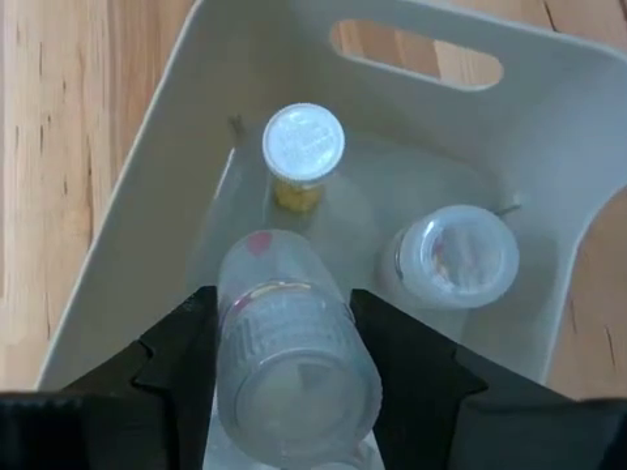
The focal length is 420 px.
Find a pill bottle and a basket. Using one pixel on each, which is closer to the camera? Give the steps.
Pill bottle: at (290, 342), depth ≈ 7.3 cm
Basket: at (581, 157), depth ≈ 12.9 cm
Comparison: 7.3 < 12.9
Closer: pill bottle
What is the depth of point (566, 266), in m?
0.13
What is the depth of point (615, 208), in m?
0.18
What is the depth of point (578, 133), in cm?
12.9
